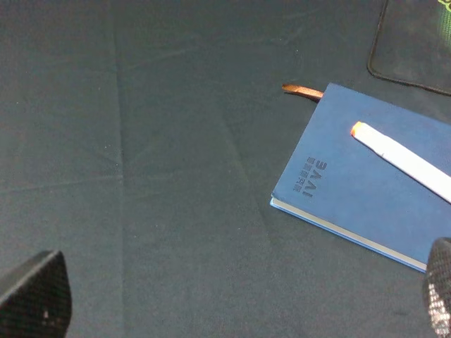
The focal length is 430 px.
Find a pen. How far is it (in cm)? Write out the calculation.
Pixel: (384, 146)
Opposite edges: (399, 168), (410, 151)
Size in the image = sqrt((410 - 399)**2 + (168 - 151)**2) = 20 px
True size ~ 1.8 cm
Depth = focal length * true size / size in the image = 430 * 1.8 / 20 = 38.7 cm
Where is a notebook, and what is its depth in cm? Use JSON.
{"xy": [334, 184], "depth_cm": 38.2}
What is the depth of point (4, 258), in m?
0.365
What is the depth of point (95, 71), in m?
0.478
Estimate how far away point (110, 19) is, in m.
0.522
